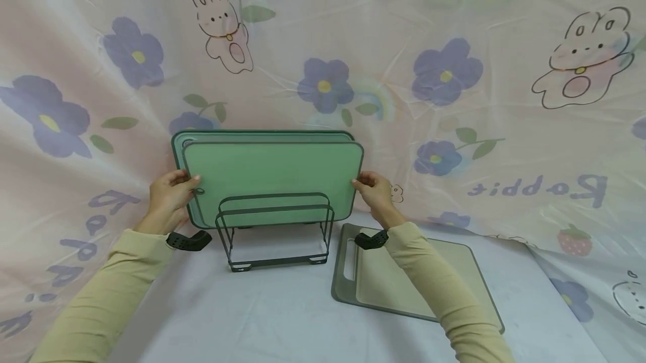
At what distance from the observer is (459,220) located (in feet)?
2.223

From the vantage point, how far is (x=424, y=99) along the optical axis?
0.449m

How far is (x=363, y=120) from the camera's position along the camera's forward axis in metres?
0.520

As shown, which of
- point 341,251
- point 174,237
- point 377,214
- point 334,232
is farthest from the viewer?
point 334,232

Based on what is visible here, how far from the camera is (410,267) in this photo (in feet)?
1.220

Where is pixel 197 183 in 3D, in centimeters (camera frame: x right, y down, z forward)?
(-23.4, 0.5, 44.5)

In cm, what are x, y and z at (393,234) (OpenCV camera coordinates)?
(12.2, 10.2, 40.1)

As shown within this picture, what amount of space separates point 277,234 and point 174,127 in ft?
1.288

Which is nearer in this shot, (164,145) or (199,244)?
(199,244)

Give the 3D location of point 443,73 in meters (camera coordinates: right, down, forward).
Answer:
(0.217, -0.211, 0.418)

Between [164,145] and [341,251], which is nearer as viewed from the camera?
[164,145]

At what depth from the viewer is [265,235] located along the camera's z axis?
2.179 ft

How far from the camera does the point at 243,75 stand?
494mm

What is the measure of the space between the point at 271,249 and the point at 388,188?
358 mm

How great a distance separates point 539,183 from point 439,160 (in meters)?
0.239

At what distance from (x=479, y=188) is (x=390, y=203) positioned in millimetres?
294

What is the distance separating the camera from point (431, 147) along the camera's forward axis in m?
0.521

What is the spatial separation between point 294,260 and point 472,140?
20.07 inches

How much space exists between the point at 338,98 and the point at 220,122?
318mm

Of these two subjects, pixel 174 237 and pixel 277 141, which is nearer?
pixel 174 237

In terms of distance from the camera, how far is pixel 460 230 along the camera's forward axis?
72.4 centimetres

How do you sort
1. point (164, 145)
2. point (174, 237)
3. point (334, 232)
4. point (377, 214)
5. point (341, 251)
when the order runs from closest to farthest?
point (174, 237) → point (377, 214) → point (164, 145) → point (341, 251) → point (334, 232)

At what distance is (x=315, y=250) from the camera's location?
628 mm
